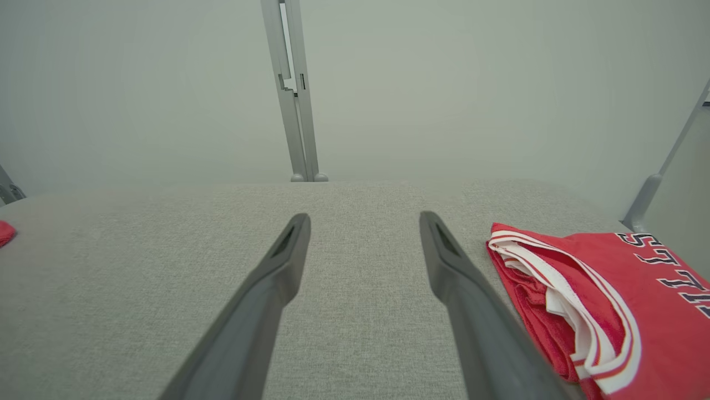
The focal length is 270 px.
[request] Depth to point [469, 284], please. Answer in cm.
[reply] Around 7.5 cm.
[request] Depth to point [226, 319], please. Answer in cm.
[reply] Around 6.5 cm.
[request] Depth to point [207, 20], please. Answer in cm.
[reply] Around 58.8 cm.
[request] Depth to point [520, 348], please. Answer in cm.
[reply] Around 5.8 cm.
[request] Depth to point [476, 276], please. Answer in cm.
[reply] Around 7.6 cm.
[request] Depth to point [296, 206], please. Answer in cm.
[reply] Around 39.2 cm.
